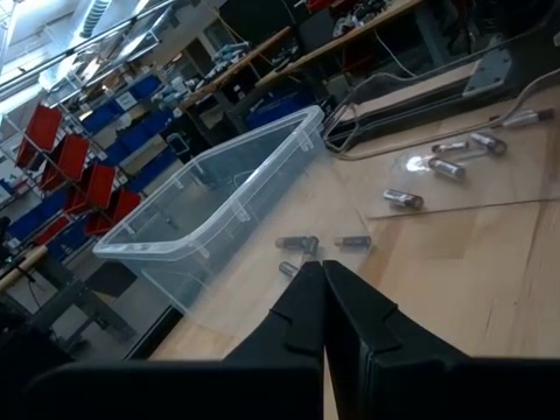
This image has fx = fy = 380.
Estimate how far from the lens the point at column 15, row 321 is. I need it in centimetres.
207.0cm

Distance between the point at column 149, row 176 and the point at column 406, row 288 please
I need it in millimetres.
4040mm

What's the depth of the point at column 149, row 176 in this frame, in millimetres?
4045mm

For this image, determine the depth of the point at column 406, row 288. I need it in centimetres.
31.6cm

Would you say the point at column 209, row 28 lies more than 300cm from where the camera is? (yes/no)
yes

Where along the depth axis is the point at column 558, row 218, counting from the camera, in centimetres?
28.0cm

